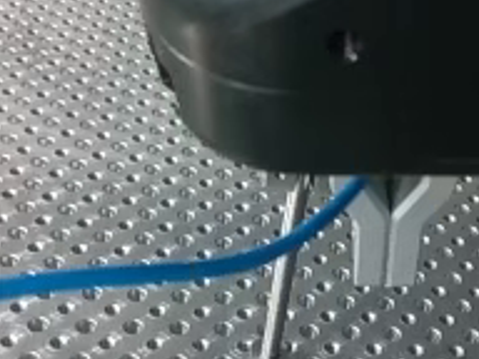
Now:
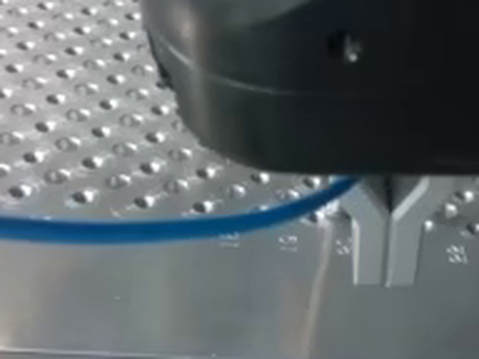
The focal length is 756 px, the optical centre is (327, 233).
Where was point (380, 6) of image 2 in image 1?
on the gripper
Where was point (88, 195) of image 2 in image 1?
out of view
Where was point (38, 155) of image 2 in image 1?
[13, 338]
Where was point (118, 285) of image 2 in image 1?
out of view
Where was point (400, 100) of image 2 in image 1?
on the gripper
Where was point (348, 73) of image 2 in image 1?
on the gripper
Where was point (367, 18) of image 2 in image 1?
on the gripper
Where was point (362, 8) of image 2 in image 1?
on the gripper
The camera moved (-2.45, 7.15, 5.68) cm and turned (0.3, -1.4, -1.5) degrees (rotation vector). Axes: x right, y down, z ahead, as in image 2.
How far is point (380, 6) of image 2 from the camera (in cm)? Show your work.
Same point in image 1: it moves with the camera, so can't triangulate
Depth: about 7.4 cm
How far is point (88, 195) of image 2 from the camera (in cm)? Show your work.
Same point in image 1: out of view, so can't triangulate
Depth: about 26.0 cm
